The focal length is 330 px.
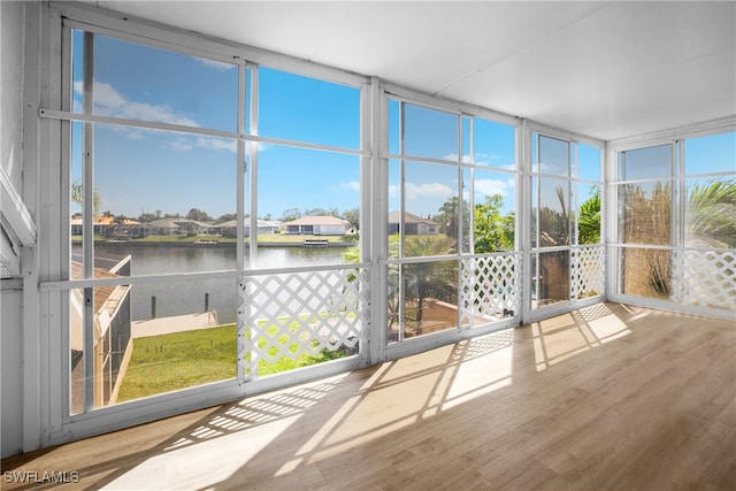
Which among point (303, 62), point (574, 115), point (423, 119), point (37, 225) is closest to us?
point (37, 225)

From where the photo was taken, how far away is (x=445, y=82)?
2.99 metres

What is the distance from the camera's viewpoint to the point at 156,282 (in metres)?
2.10

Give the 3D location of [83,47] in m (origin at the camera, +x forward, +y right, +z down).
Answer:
(1.95, -1.67, -1.16)

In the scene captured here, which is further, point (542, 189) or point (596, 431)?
point (542, 189)

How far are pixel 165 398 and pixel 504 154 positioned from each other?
4.05 m

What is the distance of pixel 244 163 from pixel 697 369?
3.93m

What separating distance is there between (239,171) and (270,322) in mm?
1107

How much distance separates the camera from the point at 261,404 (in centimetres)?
226

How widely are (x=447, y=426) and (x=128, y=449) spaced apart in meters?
1.77

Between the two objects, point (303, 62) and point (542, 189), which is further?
point (542, 189)

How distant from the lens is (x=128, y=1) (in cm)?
189

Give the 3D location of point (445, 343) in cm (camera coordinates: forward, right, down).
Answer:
(336, 78, 99)

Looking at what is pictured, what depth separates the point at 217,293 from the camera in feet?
7.55

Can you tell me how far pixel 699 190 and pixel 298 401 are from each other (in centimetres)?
552

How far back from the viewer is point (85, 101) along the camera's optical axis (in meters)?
1.95

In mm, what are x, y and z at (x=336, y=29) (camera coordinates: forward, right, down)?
(2162, -206, -1405)

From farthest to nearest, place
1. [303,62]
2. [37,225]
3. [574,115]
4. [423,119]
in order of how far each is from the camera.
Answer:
[574,115]
[423,119]
[303,62]
[37,225]

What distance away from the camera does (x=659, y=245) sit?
4.71 m

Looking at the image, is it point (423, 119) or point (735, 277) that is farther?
point (735, 277)

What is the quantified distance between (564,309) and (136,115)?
5076 millimetres

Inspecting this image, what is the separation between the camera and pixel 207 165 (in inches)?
89.3

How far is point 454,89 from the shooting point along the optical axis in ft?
10.3
